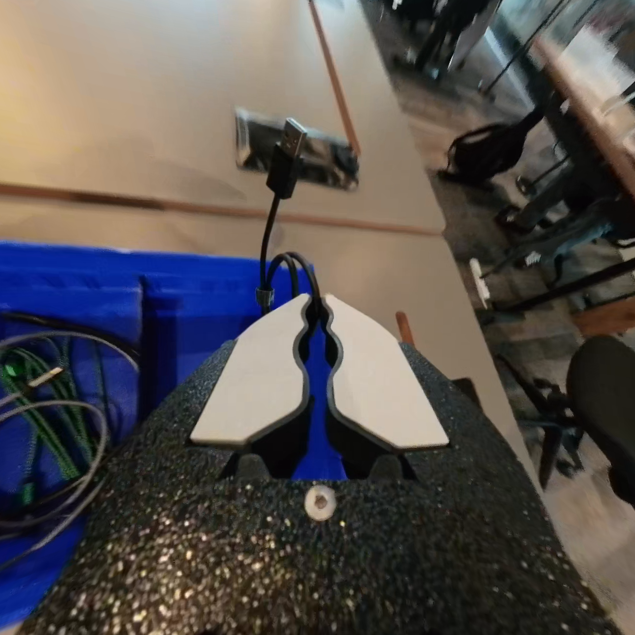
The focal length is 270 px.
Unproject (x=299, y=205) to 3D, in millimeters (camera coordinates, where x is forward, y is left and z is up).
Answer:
(408, 28, 171)

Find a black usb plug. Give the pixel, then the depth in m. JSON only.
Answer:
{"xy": [285, 155], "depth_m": 0.142}

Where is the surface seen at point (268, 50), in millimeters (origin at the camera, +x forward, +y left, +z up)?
(520, 95, 522)

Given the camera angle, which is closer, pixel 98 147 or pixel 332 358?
pixel 332 358

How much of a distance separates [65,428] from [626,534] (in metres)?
2.344

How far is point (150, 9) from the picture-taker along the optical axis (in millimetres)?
441

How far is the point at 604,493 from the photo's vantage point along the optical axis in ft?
4.613

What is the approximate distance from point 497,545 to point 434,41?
3394 mm

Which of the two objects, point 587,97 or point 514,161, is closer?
point 587,97

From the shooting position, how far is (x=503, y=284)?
5.744 ft

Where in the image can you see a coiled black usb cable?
[312,274]

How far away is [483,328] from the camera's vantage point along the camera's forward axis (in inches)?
60.16

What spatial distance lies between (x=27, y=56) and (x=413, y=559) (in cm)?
60.0

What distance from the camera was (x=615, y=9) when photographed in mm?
2679

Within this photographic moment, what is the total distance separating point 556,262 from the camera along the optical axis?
1877mm

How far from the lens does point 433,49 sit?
91.13 inches

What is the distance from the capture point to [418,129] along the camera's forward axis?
2.099 meters

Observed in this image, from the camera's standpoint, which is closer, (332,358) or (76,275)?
(332,358)

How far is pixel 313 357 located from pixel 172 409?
18.7 centimetres
